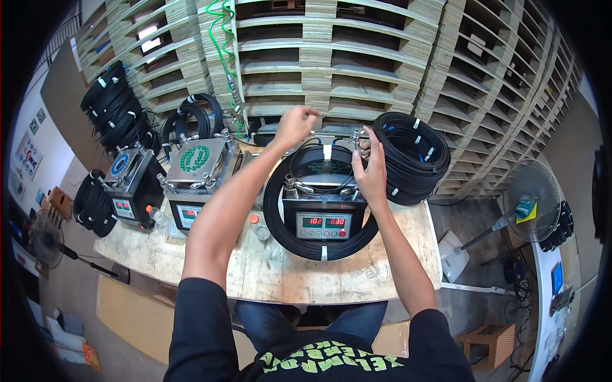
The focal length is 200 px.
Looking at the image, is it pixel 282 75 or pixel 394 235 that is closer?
pixel 394 235

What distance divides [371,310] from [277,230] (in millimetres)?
447

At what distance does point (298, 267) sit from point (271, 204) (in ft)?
0.839

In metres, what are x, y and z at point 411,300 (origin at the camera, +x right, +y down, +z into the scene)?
(0.213, 0.224, 0.324)

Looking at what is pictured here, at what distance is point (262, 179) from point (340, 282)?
0.441m

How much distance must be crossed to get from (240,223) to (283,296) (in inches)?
15.19

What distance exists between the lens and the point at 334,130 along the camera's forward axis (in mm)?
1075

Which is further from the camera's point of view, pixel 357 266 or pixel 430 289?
pixel 357 266

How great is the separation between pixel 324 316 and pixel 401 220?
1.878ft

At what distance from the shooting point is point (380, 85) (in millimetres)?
946

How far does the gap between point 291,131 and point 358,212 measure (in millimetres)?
321

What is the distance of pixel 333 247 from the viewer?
534 millimetres

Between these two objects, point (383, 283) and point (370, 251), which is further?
point (370, 251)

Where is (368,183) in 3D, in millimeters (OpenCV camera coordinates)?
(124, -23, 398)

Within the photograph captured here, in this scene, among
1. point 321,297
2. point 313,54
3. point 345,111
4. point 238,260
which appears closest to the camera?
point 321,297

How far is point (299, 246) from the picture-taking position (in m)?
0.521

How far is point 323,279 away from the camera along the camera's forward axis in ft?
1.950

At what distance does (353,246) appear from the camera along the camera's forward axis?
1.701ft

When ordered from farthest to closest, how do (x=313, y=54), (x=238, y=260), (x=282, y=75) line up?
1. (x=282, y=75)
2. (x=313, y=54)
3. (x=238, y=260)

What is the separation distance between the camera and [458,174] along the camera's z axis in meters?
1.422

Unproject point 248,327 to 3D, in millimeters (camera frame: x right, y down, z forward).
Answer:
(-213, 467, 539)

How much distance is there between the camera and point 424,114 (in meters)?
0.890

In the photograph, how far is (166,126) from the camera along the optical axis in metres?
0.810
